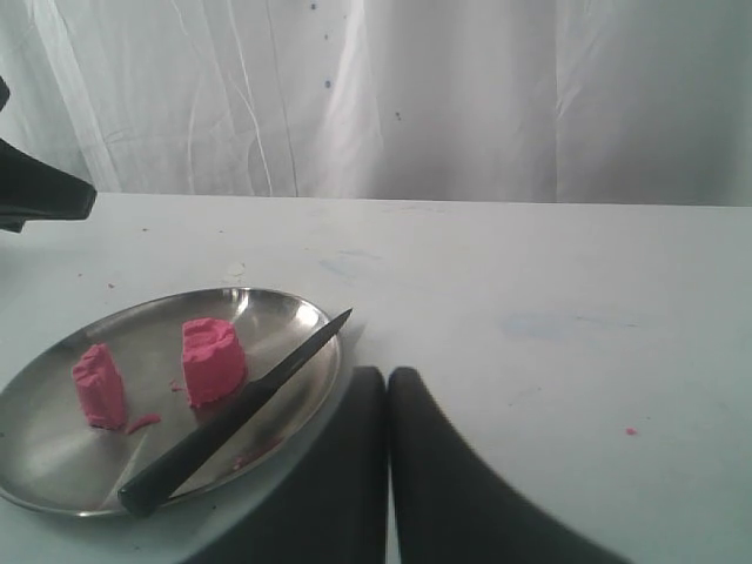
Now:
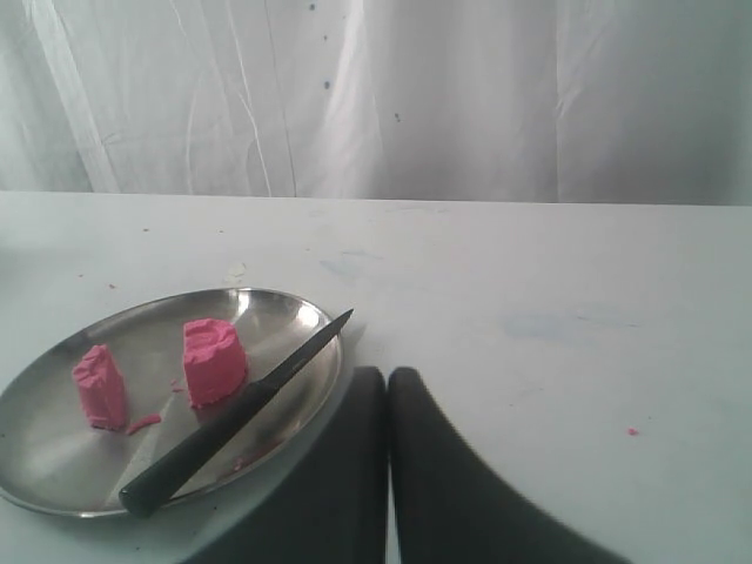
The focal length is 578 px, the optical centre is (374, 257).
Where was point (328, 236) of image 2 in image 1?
[328, 235]
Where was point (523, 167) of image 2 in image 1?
[523, 166]
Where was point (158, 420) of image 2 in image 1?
[157, 419]
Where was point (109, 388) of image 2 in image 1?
[108, 387]
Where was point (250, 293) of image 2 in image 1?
[250, 292]
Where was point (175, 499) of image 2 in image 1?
[174, 499]
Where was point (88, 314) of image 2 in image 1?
[88, 313]
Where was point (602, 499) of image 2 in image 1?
[598, 500]
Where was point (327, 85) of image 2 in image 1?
[328, 84]
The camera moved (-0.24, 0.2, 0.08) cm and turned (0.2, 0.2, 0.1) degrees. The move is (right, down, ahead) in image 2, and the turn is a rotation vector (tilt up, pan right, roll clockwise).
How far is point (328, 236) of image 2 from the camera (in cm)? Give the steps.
In image 1: (328, 235)
Lens distortion: small
Without the rotation = (328, 235) rotated by (-0.2, -0.2, -0.1) degrees = (326, 237)
Parallax in x = 326 − 328 = -2 px, too small to triangulate
Depth by eye ≈ 69.9 cm
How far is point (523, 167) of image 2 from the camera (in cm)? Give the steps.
In image 1: (523, 166)
Lens distortion: small
Without the rotation = (523, 166) rotated by (-0.2, -0.2, -0.1) degrees = (521, 168)
Parallax in x = 521 − 523 = -2 px, too small to triangulate
Depth by eye ≈ 80.2 cm
